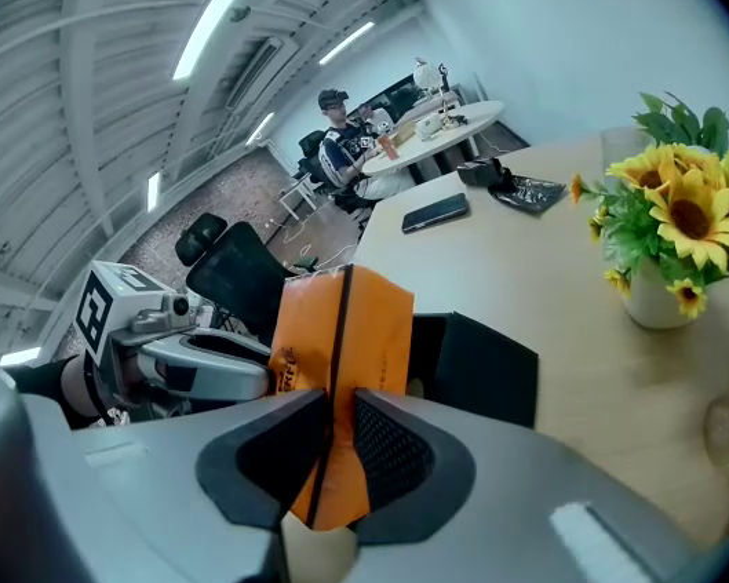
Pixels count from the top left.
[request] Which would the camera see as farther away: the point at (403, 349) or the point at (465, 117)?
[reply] The point at (465, 117).
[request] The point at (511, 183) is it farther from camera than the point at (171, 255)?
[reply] Nope.
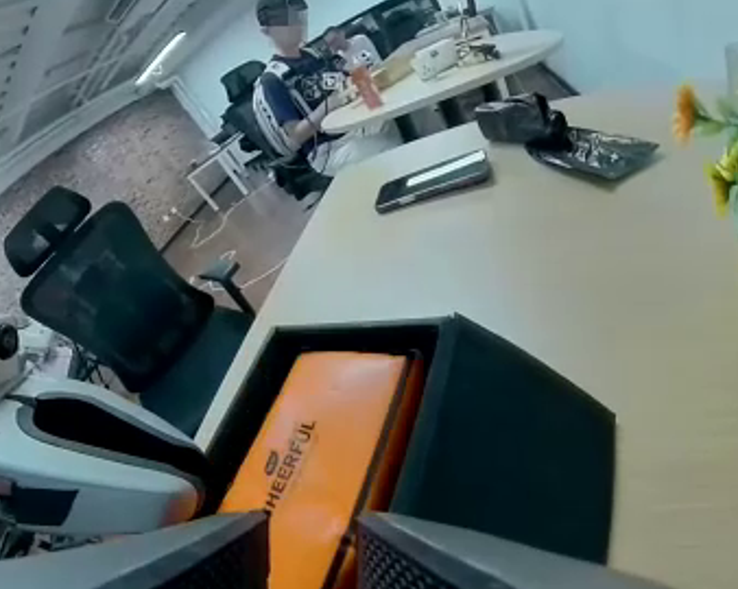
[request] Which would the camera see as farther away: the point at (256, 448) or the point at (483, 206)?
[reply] The point at (483, 206).
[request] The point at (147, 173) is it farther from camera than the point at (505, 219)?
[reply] Yep.
